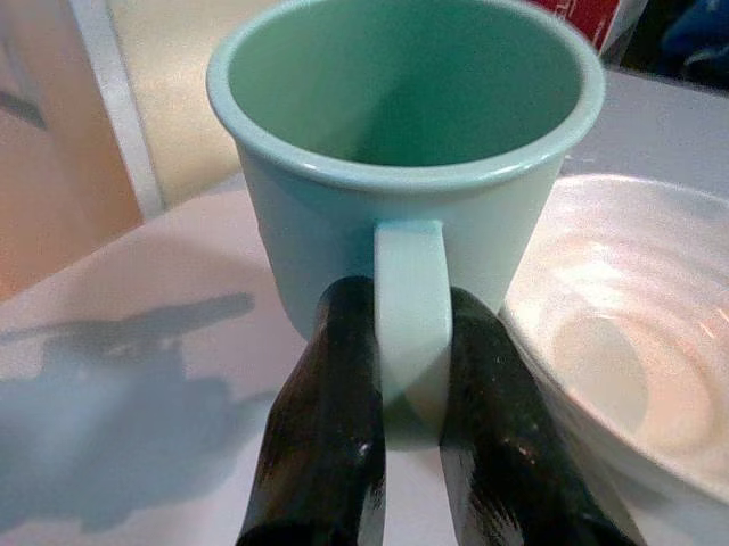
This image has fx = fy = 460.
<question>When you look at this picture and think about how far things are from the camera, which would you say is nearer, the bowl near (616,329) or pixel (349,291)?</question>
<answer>Pixel (349,291)</answer>
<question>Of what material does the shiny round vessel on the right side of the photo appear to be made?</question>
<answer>It appears to be made of metal.</answer>
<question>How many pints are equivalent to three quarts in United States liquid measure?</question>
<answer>Three quarts are equivalent to six pints.</answer>
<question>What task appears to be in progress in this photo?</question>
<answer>Grasping a mug by its handle.</answer>
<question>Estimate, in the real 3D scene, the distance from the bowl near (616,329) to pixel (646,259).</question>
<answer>42 millimeters</answer>
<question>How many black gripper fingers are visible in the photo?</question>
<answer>Two black gripper fingers are visible.</answer>
